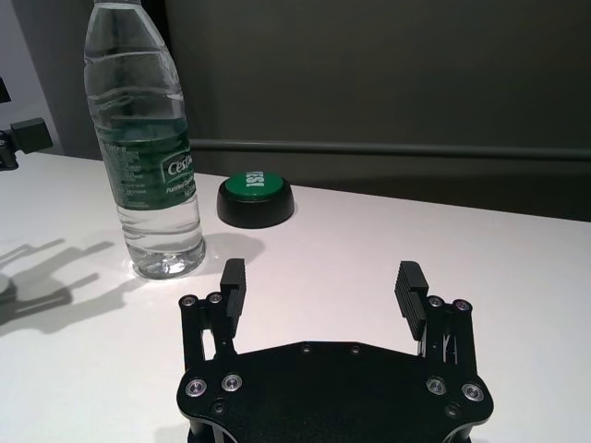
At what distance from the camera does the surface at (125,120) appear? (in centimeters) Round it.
24cm
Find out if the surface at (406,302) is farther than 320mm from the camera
No
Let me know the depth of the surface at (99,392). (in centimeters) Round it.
22cm
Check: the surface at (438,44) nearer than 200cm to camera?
Yes
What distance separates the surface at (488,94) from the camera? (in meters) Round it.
0.83m
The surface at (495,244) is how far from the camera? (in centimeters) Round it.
36cm
